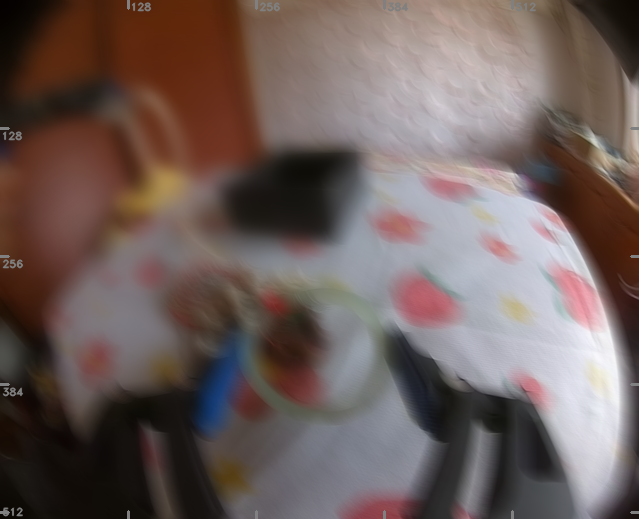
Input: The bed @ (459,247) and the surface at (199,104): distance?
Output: 1175 mm
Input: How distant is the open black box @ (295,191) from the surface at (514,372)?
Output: 217 mm
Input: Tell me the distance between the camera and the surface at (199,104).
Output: 834 mm
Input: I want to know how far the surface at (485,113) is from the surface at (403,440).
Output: 2138 mm
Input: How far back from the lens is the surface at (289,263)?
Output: 214 mm
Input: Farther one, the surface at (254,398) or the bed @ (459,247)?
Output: the bed @ (459,247)
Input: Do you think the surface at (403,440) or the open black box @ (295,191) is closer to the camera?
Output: the surface at (403,440)
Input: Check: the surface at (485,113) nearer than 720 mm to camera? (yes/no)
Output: no
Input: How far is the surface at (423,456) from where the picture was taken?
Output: 88 mm
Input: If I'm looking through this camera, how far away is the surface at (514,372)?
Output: 107 mm
